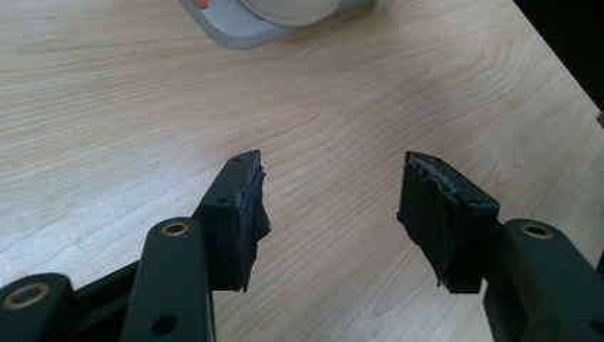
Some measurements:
what is distance of the spot at pixel column 264, row 147 to the camera
Answer:
199 millimeters
Range to the spot at pixel column 107, row 185?
Answer:
152 millimeters
Could you estimate how far the spot at pixel column 200, row 83 is from the camera?
Answer:
197 millimeters
